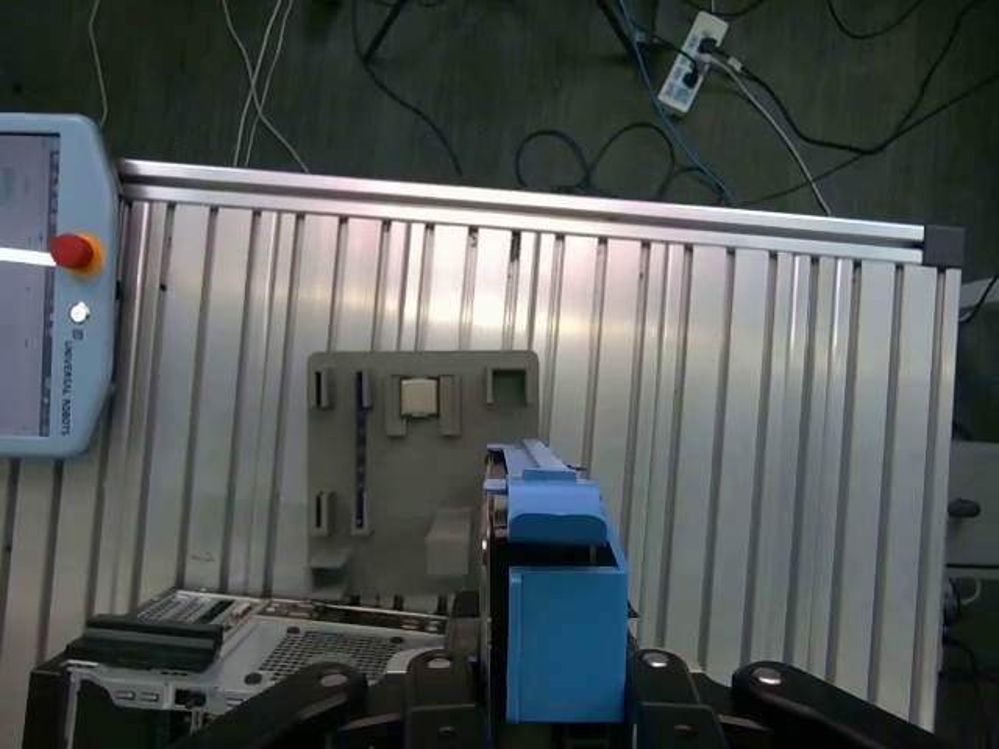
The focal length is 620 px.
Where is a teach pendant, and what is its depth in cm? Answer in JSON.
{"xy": [47, 297], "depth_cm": 52.8}
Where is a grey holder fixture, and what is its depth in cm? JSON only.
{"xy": [398, 468], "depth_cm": 55.5}
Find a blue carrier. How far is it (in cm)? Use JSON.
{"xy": [559, 603], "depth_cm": 10.9}
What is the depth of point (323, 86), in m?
1.426
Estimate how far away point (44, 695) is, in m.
0.381
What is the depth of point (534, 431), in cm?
55.3
